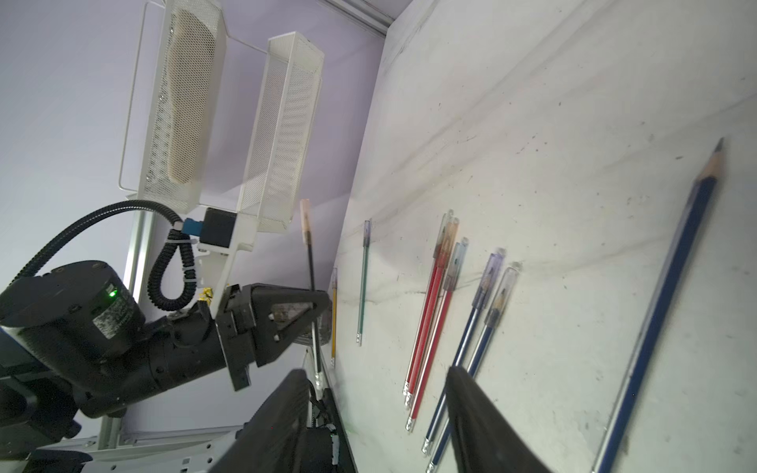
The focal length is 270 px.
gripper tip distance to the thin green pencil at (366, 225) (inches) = 16.2
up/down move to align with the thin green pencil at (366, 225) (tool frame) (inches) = down 5.1
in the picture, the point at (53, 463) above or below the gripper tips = below
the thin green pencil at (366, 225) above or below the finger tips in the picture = above
